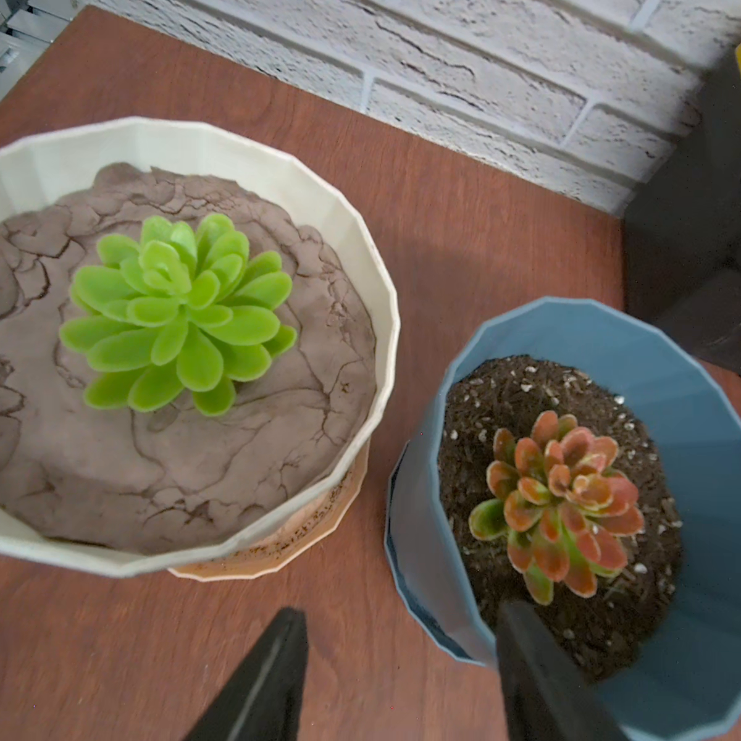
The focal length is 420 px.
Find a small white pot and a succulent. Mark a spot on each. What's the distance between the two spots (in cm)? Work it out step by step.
Small white pot: at (47, 165), depth ~ 13.5 cm
Succulent: at (183, 325), depth ~ 12.0 cm
Gap across the image ~ 7.2 cm
Depth gap = 13.5 - 12.0 = 1.5 cm
Total distance = sqrt(gap across the image**2 + depth gap**2) = sqrt(7.2**2 + 1.5**2) = 7.4 cm
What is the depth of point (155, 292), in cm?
12.0
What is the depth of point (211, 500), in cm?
12.2
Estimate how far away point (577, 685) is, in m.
0.068
